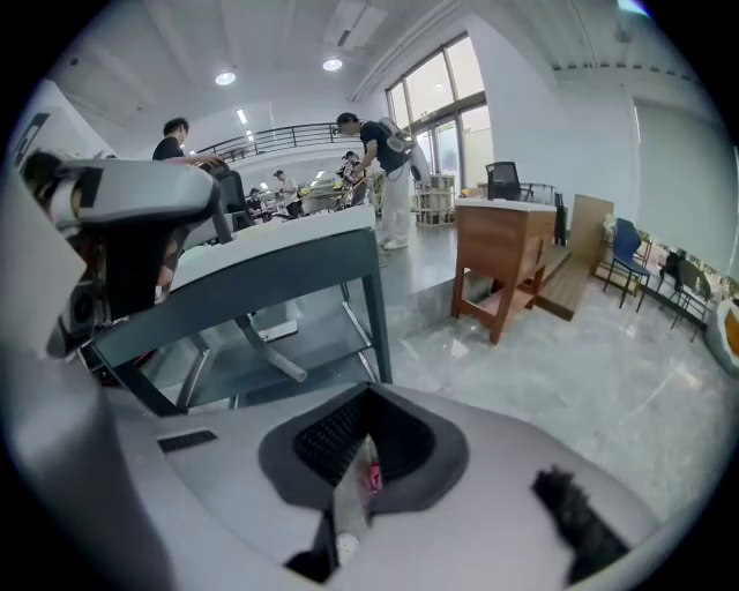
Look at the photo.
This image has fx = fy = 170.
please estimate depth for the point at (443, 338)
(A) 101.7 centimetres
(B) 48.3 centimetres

A

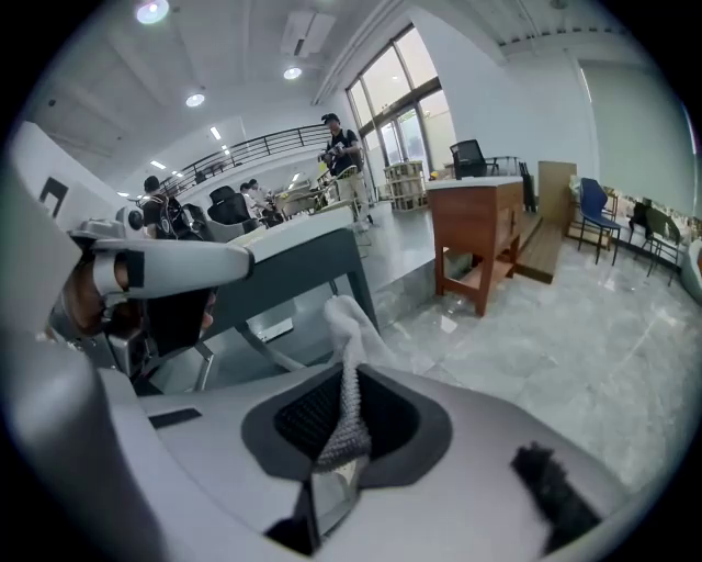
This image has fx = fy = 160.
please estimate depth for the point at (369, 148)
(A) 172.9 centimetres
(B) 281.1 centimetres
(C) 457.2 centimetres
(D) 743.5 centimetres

C

